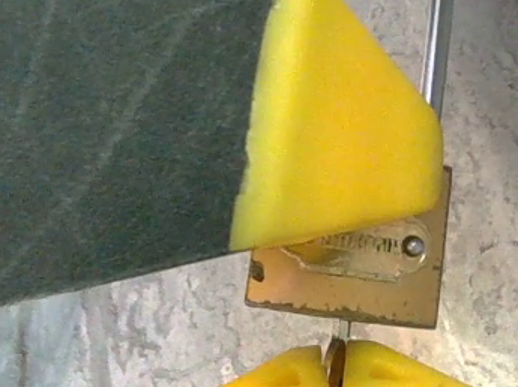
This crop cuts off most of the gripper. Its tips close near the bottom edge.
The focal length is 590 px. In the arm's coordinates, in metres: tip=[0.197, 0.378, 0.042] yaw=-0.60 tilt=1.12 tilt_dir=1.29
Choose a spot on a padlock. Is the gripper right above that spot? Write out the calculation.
Padlock: at (352, 269)
Spot straight below the gripper: (337, 378)
Error right in the picture ~ 0.010 m
Error up in the picture ~ 0.013 m
Picture right, in the arm's axes = (cos(yaw), sin(yaw)) = (cos(-0.60), sin(-0.60)) = (0.825, -0.565)
Picture up, in the arm's axes = (-sin(yaw), cos(yaw)) = (0.565, 0.825)
Move = error right * picture right + error up * picture up = 0.010 * (0.825, -0.565) + 0.013 * (0.565, 0.825) = (0.016, 0.005) m
New position = tip + move = (0.197, 0.378) + (0.016, 0.005) = (0.213, 0.383) m
Length of the move = sqrt(0.016**2 + 0.005**2) = 0.017 m
Lined up (within 0.02 m)? 0.017 < 0.02, so yes
